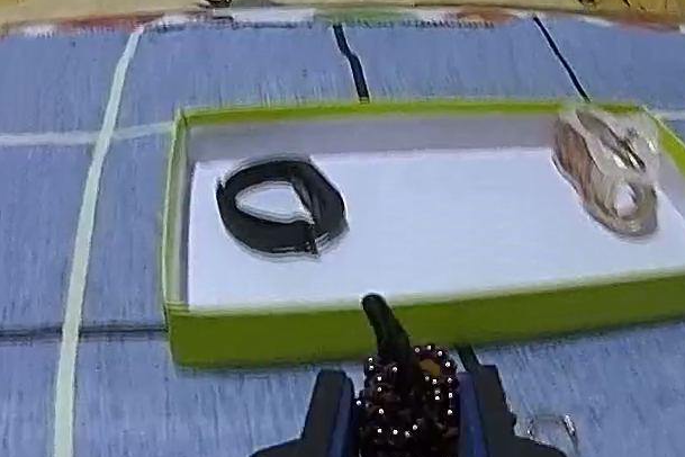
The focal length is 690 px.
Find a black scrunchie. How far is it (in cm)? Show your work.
Pixel: (272, 235)
Edge pixels: (218, 206), (343, 206)
Size in the image = 343 − 218 = 125 px
Real size ≈ 5.9 cm
Distance = focal length × real size / size in the image = 690 × 5.9 / 125 = 32.6 cm
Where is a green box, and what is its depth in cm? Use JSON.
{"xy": [497, 180], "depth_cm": 38.5}
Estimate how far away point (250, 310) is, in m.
0.24
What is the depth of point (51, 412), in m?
0.23
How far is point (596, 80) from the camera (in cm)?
50.3
